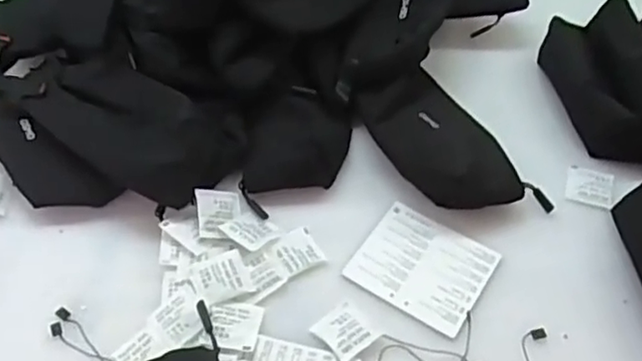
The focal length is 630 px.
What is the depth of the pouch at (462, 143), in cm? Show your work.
Edges: (408, 71), (550, 213)
Physical span ≈ 17.9 cm
Span in the image = √((550 − 408)² + (213 − 71)²) = 201 px
Depth = focal length × physical span / span in the image = 630 × 17.9 / 201 = 56.1 cm
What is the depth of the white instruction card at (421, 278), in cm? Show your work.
Edges: (369, 235), (478, 298)
Physical span ≈ 10.2 cm
Span in the image = √((478 − 369)² + (298 − 235)²) = 126 px
Depth = focal length × physical span / span in the image = 630 × 10.2 / 126 = 51.0 cm
